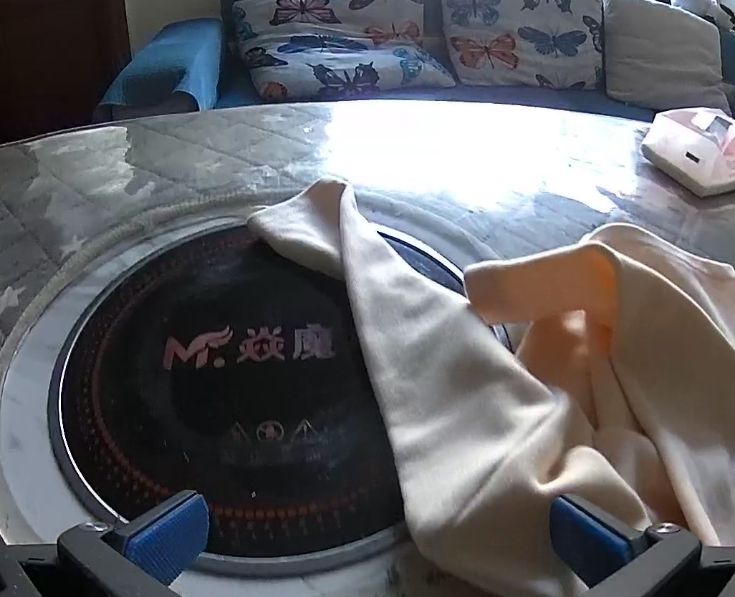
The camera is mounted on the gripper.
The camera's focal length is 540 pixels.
<question>farther from camera: the black cooktop at [205, 380] than the cream garment at [521, 409]?</question>
<answer>Yep.</answer>
<question>How much distance lies between the black cooktop at [205, 380] and the cream garment at [521, 409], point to point?</question>
<answer>It's about 152 millimeters.</answer>
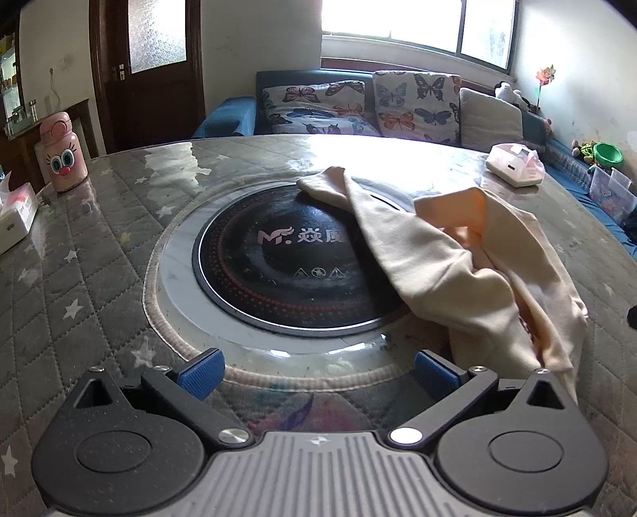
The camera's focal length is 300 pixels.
<question>farther from camera: the table at [80, 246] than the spot at pixel [532, 139]?</question>
<answer>Nope.</answer>
<question>How much distance lies between the spot at pixel [300, 113] and the black round cooktop at [278, 270], point to point?</question>
<answer>It's about 1533 millimeters.</answer>
